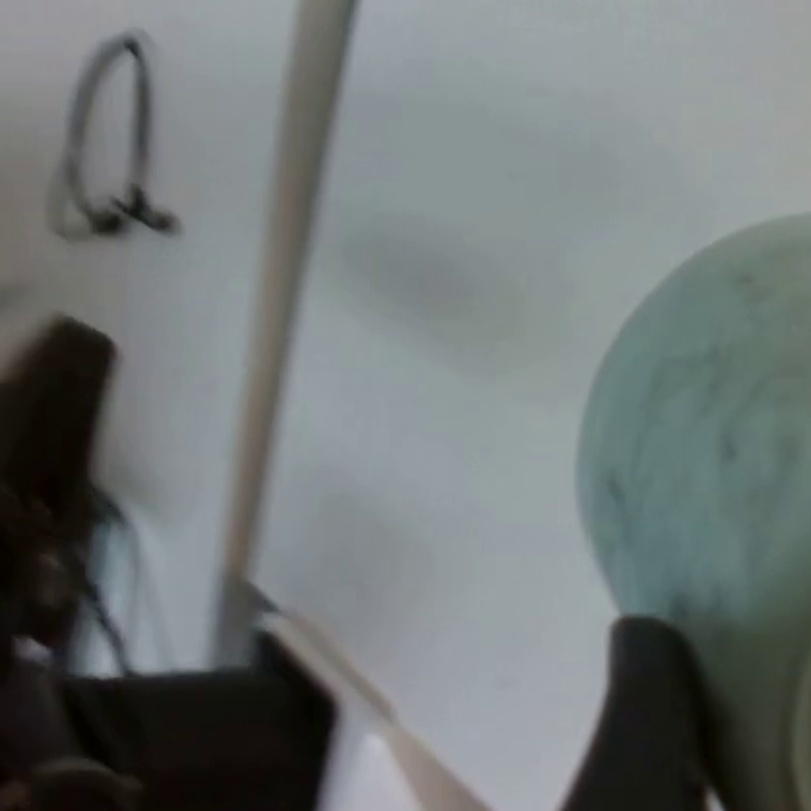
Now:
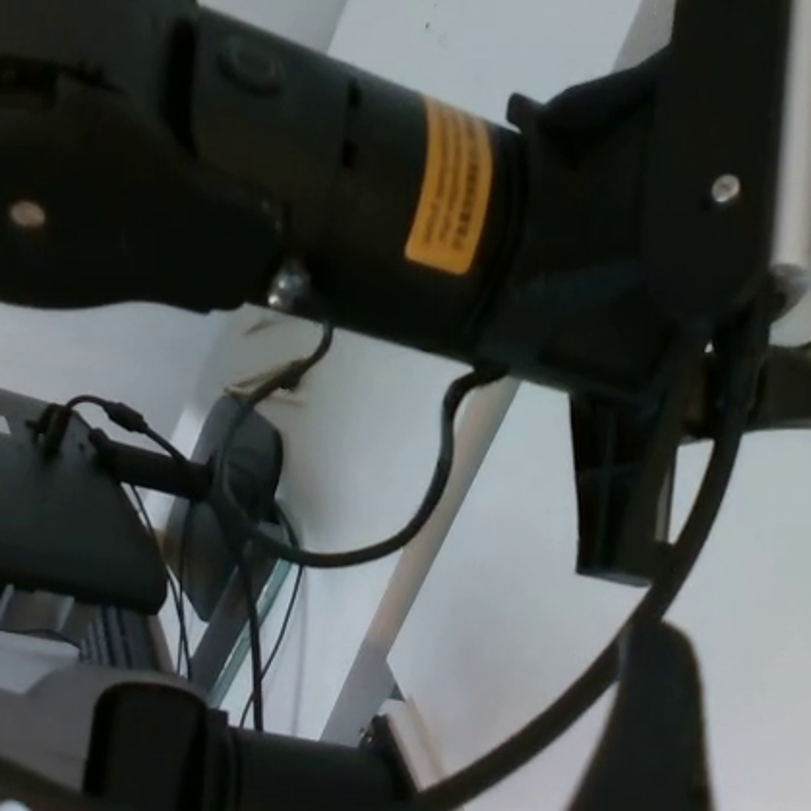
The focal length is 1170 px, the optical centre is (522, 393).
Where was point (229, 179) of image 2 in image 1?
moved
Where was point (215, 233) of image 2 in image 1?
moved
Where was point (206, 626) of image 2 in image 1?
hidden
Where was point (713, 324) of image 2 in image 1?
moved
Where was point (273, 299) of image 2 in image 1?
moved
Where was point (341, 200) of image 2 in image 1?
moved
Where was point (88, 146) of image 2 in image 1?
moved
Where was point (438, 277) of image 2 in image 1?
moved
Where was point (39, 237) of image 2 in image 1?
moved
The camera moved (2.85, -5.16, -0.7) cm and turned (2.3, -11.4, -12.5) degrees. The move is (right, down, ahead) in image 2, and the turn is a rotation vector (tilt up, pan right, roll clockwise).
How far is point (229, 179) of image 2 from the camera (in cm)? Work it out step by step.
In image 1: it moved, so can't triangulate
Estimated depth ~ 23.4 cm
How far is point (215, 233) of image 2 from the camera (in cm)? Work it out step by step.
In image 1: it moved, so can't triangulate
Estimated depth ~ 23.5 cm
